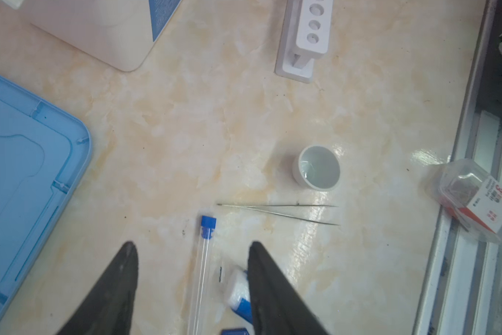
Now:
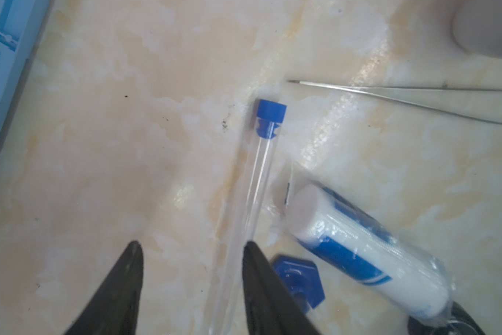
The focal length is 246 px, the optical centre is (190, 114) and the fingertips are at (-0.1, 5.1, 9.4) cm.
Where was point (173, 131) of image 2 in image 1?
[152, 238]
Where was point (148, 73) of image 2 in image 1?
[139, 202]
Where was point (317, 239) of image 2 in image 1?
[237, 301]
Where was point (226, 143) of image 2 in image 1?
[185, 244]
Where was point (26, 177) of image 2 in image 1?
[51, 278]
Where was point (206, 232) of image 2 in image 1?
[174, 314]
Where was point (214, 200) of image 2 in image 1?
[178, 287]
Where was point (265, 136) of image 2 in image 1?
[206, 237]
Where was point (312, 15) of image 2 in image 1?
[225, 169]
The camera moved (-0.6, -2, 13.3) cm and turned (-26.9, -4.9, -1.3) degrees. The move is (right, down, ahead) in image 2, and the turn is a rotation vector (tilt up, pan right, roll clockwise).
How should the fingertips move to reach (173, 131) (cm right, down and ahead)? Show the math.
Same point in image 1: (152, 238)
Lens distortion: small, but non-square pixels can throw off triangulation
Depth by eye ~ 15.8 cm
Right of the camera = (x - centre x) * depth / focal length = (173 - 190) * 15.8 / 246 = -1.1 cm
Down from the camera = (y - centre y) * depth / focal length = (131 - 114) * 15.8 / 246 = 1.1 cm
From the fingertips = (right, down, depth) - fingertips = (-1.1, 1.1, 15.8) - (-0.1, 5.1, 9.4) = (-1.0, -4.0, 6.4) cm
Between the fingers? no
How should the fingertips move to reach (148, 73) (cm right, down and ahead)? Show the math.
Same point in image 1: (139, 202)
Lens distortion: small
Corrected for the turn = (139, 202) rotated by (26.9, 4.9, 1.3) degrees = (162, 82)
Parallax in x = 162 - 148 = 14 px
Pixels from centre = 162 - 190 = -28 px
Depth = (focal length * move right - pixels from centre * move ahead) / parallax = (246 * (-0.6) - (-28) * 13.3) / 14 = (-147.6 - (-372.4)) / 14 = 224.8 / 14 = 16.1 cm
Right of the camera ~ -2.7 cm
Down from the camera ~ -2.5 cm
From the fingertips = (right, down, depth) - fingertips = (-2.7, -2.5, 16.1) - (-0.1, 5.1, 9.4) = (-2.6, -7.6, 6.7) cm
Between the fingers? no
